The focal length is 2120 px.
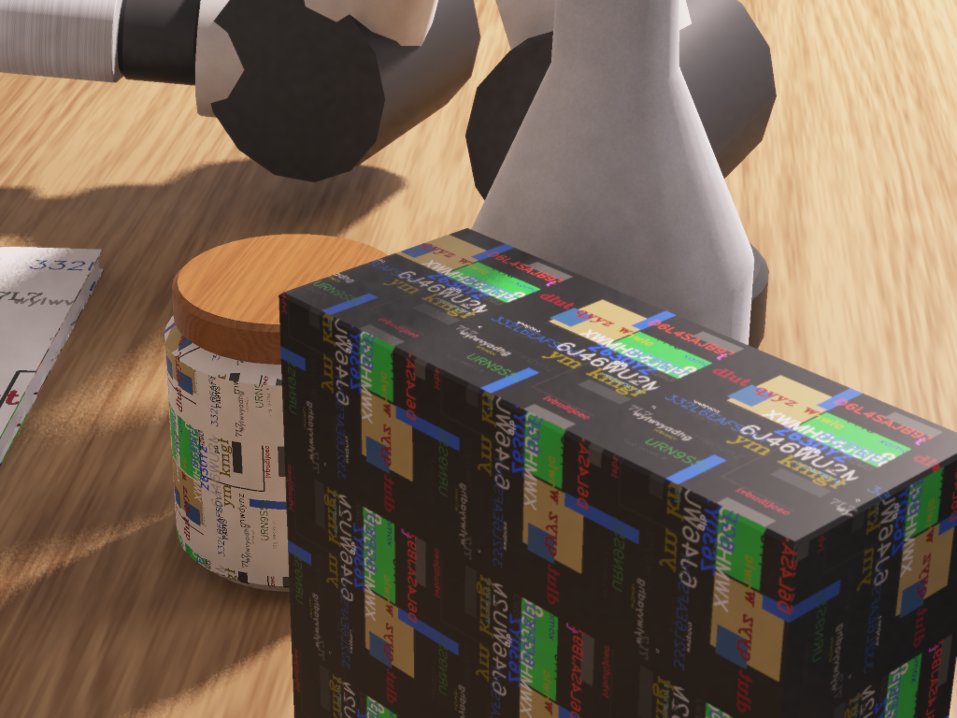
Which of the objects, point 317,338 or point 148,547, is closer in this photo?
point 317,338

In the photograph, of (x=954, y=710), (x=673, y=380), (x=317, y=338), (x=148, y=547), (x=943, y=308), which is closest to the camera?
(x=673, y=380)

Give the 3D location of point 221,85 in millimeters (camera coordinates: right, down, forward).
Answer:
(-125, -133, 1035)

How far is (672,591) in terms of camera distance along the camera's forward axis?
403 millimetres

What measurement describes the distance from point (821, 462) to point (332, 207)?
2.284 feet

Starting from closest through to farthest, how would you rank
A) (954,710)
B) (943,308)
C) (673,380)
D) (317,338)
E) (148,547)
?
(673,380) → (317,338) → (954,710) → (148,547) → (943,308)

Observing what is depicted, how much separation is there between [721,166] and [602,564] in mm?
489

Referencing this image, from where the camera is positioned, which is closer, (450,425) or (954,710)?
(450,425)

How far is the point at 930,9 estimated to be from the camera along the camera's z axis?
1398 mm

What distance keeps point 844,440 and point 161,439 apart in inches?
19.07

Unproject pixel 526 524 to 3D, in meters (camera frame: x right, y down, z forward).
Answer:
(0.010, 0.033, 0.430)

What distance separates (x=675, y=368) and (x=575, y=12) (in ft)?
0.382

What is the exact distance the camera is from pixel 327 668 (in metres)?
0.503

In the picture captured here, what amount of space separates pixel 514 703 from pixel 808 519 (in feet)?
0.318

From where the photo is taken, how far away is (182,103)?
1.219 metres

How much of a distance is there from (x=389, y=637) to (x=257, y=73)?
0.589 m

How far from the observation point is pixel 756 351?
1.464 ft

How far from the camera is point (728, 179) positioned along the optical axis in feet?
3.663

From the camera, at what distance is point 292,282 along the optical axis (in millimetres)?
735

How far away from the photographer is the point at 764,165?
1136 millimetres

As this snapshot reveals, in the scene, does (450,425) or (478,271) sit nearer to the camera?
(450,425)

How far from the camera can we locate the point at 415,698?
0.479 m

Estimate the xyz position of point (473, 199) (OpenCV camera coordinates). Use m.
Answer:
(-0.003, -0.082, 1.089)
